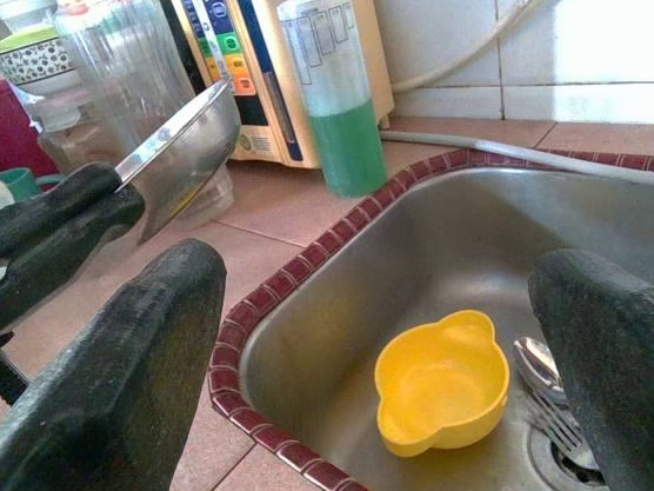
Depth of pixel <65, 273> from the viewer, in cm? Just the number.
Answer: 18.3
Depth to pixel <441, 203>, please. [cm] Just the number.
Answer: 45.7
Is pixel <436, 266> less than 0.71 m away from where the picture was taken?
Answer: Yes
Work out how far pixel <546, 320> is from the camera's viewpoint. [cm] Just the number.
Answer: 9.5
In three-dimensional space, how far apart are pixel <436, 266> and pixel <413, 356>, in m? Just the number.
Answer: 0.106
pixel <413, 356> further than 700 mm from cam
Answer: No
